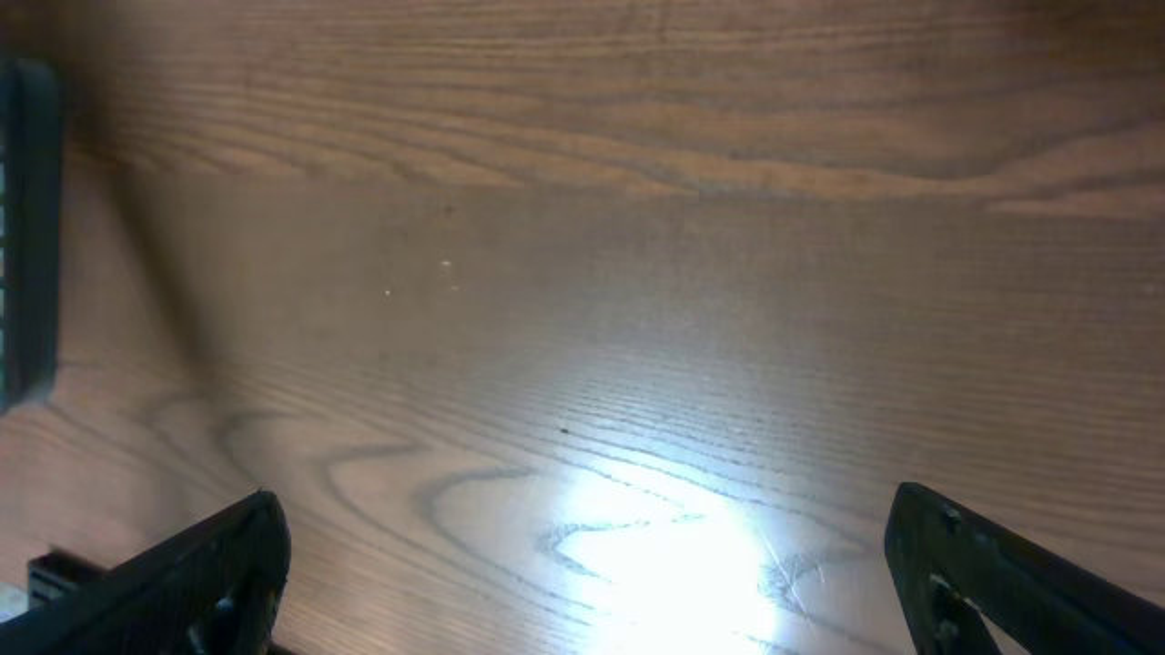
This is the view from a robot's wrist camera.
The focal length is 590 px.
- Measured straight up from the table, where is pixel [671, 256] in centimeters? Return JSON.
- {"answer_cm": 0}
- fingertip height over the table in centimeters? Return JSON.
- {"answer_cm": 25}
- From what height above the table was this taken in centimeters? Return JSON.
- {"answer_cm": 33}
